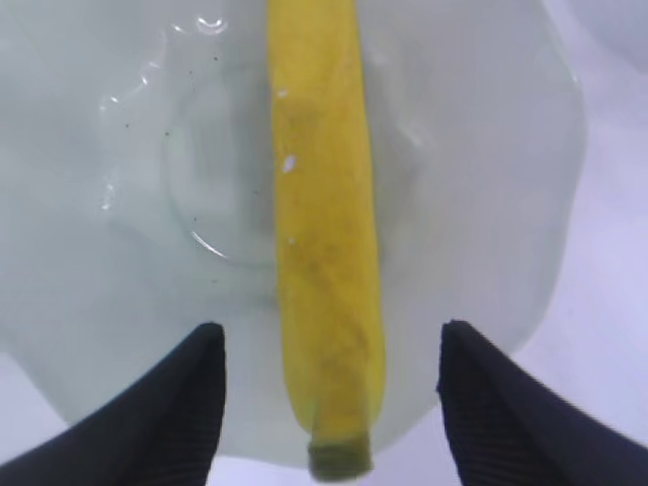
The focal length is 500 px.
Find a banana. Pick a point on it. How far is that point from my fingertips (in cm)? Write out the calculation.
Where the fingertips would meet: pixel (334, 356), depth ≈ 12.0 cm
Banana: pixel (327, 245), depth ≈ 17.3 cm
Ahead = object depth - fingertip depth = 17.3 - 12.0 = 5.3 cm
Right of the fingertips ≈ -0.1 cm
Down from the fingertips ≈ -2.5 cm
Total distance = √(ahead² + right² + down²) = √(5.3² + (-0.1)² + (-2.5)²) = 5.9 cm
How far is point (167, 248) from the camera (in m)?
0.207
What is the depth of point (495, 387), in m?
0.087
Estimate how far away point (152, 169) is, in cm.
20.9
